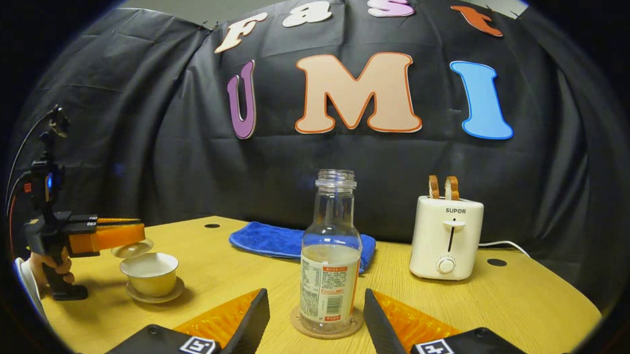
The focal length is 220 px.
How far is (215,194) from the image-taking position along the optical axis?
2.778 ft

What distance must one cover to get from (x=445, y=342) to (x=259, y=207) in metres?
0.753

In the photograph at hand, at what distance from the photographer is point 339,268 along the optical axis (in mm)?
164

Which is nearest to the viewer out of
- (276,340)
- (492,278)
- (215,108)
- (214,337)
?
(214,337)

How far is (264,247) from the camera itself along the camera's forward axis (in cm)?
44.5

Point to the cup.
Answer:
[150, 273]

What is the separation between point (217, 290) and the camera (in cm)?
25.5

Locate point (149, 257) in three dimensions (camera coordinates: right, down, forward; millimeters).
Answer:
(-242, 121, 219)

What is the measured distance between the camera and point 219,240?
52.4 centimetres

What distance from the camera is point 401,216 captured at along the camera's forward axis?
549 millimetres

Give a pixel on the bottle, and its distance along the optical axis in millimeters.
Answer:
(330, 257), 167 millimeters

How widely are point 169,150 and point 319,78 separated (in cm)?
88.4

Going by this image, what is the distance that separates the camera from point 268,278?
31.5 cm

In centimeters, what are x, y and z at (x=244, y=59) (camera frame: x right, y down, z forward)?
(-31.9, -62.0, 80.4)

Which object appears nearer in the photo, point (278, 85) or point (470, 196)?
point (470, 196)

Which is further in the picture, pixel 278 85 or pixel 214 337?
pixel 278 85

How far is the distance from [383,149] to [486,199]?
0.331 meters

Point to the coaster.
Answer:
(329, 334)

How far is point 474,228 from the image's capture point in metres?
0.272

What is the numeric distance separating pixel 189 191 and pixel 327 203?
0.959 metres
